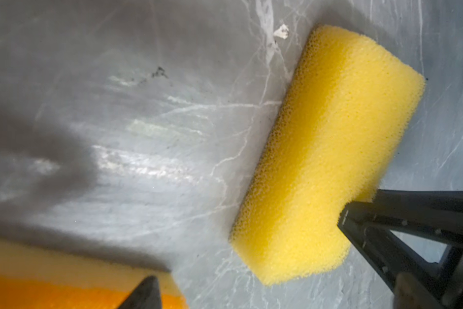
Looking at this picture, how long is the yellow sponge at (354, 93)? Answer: about 0.114 metres
